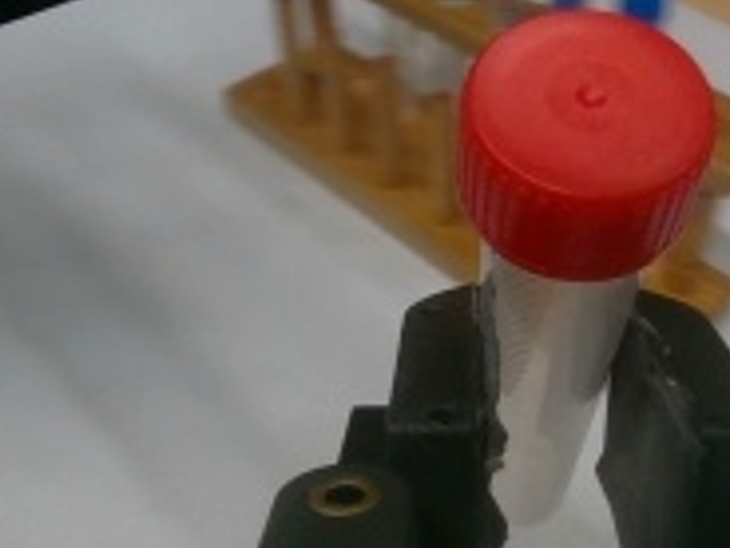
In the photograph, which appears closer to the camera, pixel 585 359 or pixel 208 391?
pixel 585 359

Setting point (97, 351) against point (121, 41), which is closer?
point (97, 351)

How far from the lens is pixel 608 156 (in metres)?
0.06

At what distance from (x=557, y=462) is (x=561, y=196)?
61 millimetres

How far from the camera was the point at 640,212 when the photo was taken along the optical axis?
0.06m

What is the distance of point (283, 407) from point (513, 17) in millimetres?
161

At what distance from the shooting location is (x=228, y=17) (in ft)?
1.62

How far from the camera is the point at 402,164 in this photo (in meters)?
0.36

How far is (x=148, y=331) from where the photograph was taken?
0.34m

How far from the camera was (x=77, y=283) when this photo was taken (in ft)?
1.17

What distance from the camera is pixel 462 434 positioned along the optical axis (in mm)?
73

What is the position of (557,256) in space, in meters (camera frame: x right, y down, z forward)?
(0.015, -0.001, 0.067)

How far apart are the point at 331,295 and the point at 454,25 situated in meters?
0.11

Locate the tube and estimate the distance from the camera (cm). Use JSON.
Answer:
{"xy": [589, 180], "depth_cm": 6.1}

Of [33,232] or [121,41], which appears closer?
[33,232]

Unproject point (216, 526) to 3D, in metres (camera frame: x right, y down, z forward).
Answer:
(-0.046, 0.080, 0.275)

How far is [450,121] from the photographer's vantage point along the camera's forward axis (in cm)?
30.6
